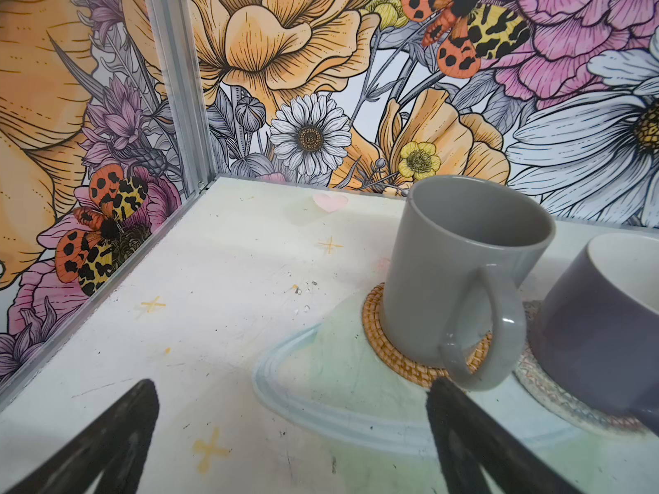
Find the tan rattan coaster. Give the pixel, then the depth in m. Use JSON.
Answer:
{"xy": [377, 338], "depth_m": 0.240}

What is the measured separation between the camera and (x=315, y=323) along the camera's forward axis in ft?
0.827

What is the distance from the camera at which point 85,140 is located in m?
0.260

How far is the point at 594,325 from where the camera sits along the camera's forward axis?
197 mm

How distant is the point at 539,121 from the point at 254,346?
43.0 centimetres

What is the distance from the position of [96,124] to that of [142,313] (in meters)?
0.203

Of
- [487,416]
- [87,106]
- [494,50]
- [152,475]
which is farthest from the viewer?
[494,50]

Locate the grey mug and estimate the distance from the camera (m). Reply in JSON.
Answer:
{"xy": [461, 274], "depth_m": 0.165}

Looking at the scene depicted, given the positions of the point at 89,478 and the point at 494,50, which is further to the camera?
the point at 494,50

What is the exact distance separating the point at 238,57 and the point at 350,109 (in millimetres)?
175

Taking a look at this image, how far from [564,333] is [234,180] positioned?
416mm

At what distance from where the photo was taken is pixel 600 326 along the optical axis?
0.195 meters

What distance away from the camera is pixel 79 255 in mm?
274

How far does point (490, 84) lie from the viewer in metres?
0.369

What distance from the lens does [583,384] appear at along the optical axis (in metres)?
0.216

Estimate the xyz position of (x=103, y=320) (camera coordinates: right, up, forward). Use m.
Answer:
(-0.204, -0.062, 0.228)

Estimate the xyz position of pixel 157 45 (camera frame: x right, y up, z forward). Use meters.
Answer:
(-0.231, 0.254, 0.339)

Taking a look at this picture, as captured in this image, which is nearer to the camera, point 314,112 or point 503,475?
point 503,475

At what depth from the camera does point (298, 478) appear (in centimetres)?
17.0
